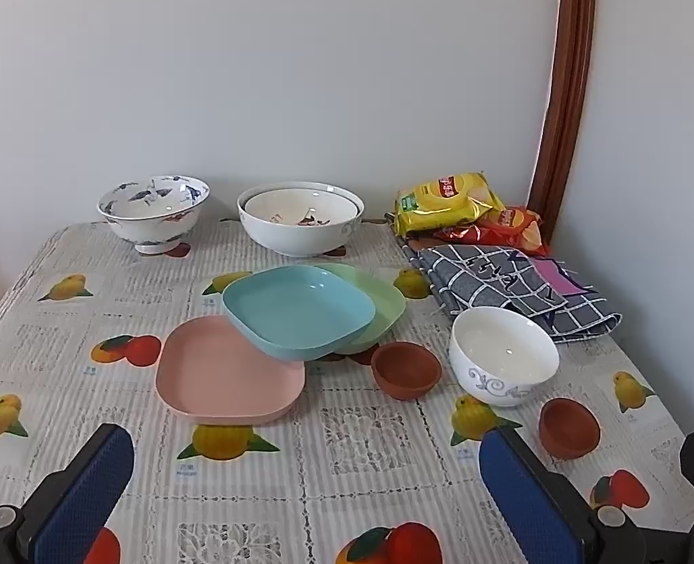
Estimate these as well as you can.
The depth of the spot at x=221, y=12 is 55 centimeters.
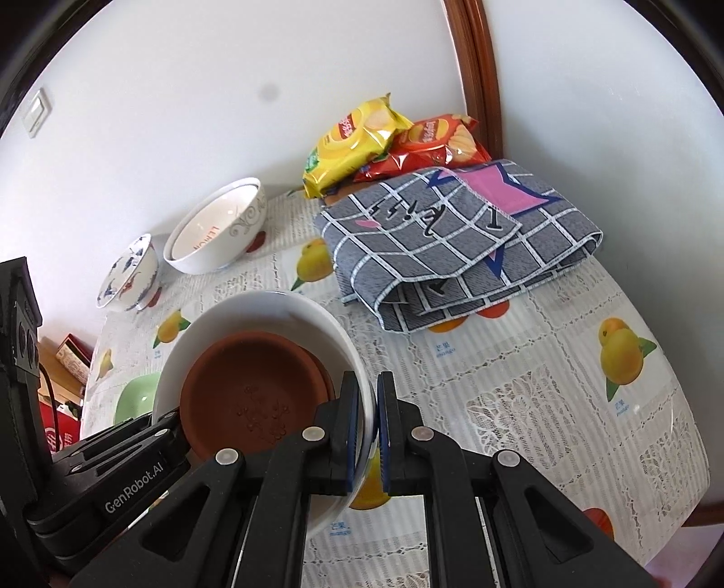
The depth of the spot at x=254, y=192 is 40 centimeters.
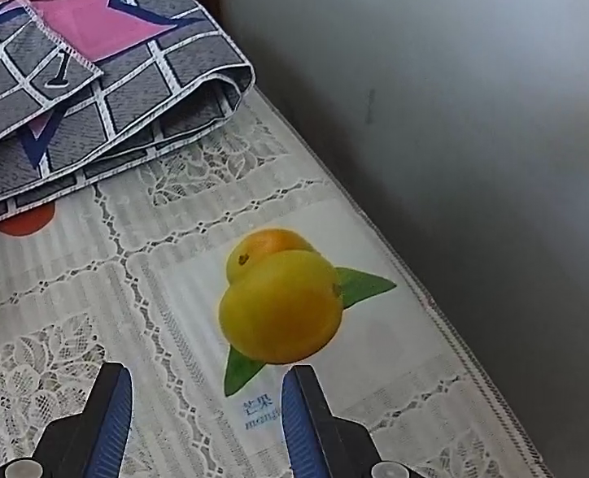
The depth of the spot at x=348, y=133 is 46 centimeters.
